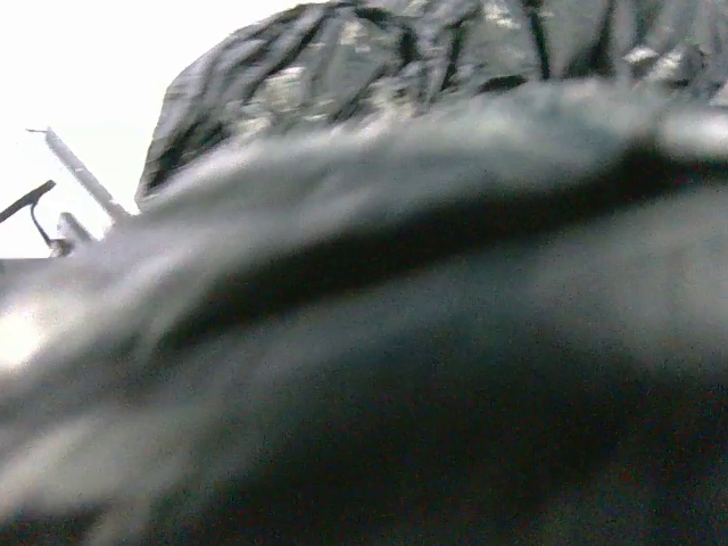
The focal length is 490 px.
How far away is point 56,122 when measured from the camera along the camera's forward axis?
488 millimetres

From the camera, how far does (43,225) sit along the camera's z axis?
0.481 m

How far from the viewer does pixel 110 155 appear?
40.0cm

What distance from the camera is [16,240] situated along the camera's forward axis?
1.512 feet
